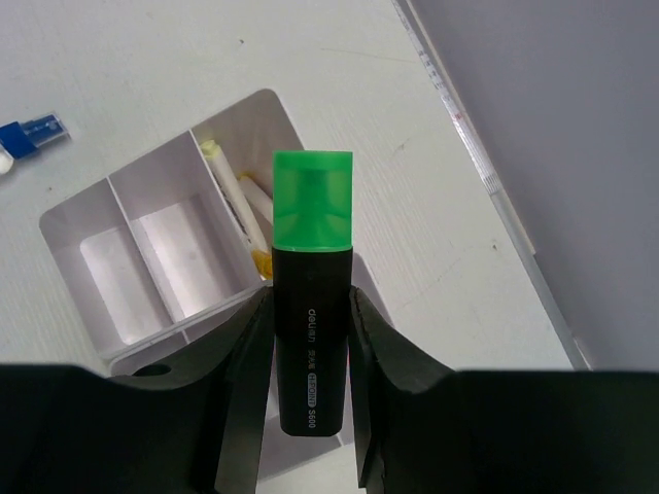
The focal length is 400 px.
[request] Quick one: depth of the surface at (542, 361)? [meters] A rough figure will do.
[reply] About 0.39 m.
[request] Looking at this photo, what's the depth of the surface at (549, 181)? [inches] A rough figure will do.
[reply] Looks like 15 in.
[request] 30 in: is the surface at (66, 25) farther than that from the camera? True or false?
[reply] false
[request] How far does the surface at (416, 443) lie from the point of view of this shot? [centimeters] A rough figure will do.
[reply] I'd say 5 cm.
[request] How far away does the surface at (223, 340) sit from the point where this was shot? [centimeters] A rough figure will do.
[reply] I'd estimate 9 cm.
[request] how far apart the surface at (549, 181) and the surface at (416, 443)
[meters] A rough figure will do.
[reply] My estimate is 0.40 m.
